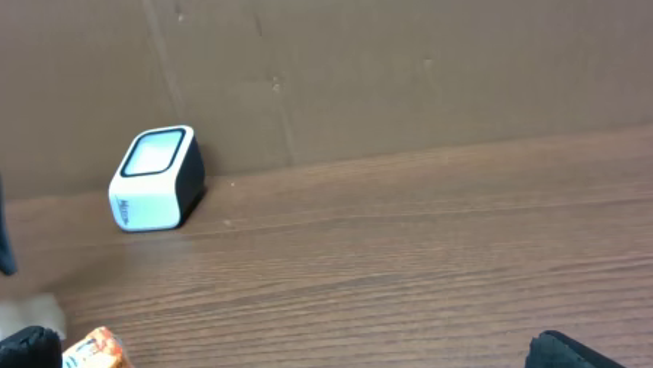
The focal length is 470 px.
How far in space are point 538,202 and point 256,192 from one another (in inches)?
12.86

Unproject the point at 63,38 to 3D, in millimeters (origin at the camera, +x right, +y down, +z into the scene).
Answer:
(-361, -199, 625)

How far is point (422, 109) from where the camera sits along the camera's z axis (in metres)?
0.608

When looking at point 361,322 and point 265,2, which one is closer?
point 361,322

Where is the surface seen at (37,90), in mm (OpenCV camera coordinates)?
(-425, -137, 668)

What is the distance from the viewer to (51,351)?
8.8 centimetres

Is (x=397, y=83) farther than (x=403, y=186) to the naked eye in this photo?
Yes

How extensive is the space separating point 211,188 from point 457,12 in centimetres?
38.3

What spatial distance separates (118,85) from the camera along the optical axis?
0.647 m

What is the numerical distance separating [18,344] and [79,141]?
2.323 feet

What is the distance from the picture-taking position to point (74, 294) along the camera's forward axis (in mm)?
467

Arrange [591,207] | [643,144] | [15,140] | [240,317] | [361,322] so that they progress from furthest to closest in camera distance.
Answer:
[15,140]
[643,144]
[591,207]
[240,317]
[361,322]

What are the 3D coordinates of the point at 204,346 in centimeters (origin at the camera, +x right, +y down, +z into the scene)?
(-9.6, 12.8, 36.8)

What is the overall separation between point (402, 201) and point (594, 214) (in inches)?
7.09

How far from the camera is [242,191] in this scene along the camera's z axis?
61.7 cm

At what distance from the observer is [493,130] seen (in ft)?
1.996

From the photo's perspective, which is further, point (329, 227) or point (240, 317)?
point (329, 227)

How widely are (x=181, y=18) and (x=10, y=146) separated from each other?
0.374 metres

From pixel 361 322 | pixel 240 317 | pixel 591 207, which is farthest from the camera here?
pixel 591 207

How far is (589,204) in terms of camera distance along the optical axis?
17.71 inches

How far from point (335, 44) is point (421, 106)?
0.134 metres

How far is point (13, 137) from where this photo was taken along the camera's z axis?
714mm

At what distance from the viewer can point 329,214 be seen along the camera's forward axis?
521 millimetres
